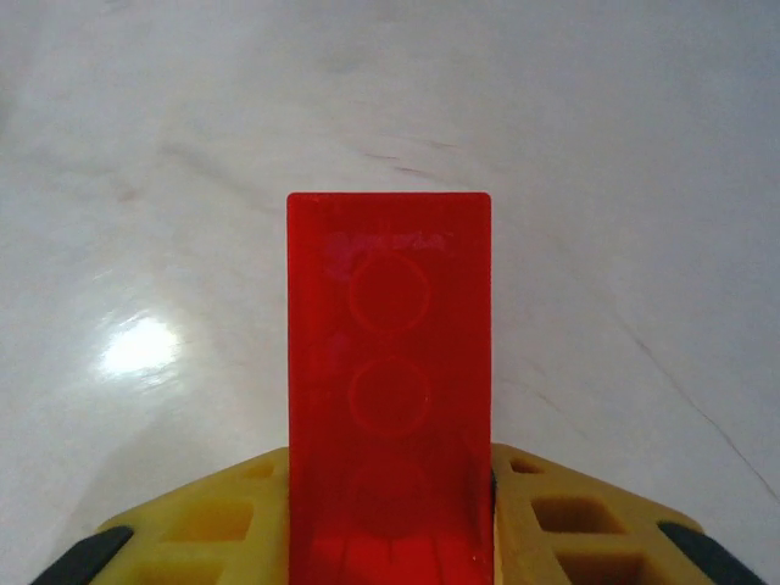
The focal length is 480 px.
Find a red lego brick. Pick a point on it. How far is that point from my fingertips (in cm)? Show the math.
Where the fingertips would meet: at (391, 474), depth ≈ 9.3 cm
Red lego brick: at (391, 505), depth ≈ 7.2 cm
Ahead = object depth - fingertip depth = 7.2 - 9.3 = -2.1 cm
Right of the fingertips ≈ 0.0 cm
Down from the fingertips ≈ -0.3 cm
Distance = sqrt(ahead^2 + right^2 + down^2) = sqrt((-2.1)^2 + 0.0^2 + (-0.3)^2) = 2.1 cm
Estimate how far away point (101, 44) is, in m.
0.134
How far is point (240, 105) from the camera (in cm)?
13.2
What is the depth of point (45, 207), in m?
0.136
